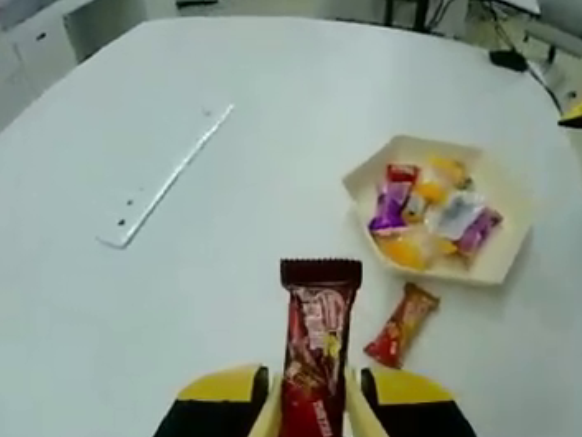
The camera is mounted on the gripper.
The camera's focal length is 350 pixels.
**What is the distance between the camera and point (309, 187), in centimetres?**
42 centimetres

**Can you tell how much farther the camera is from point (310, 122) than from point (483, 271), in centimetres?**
19 centimetres

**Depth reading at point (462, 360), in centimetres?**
27 centimetres

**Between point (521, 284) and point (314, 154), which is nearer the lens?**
point (521, 284)

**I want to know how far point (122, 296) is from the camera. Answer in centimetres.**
34 centimetres

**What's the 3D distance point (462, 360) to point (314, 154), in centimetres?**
31 centimetres

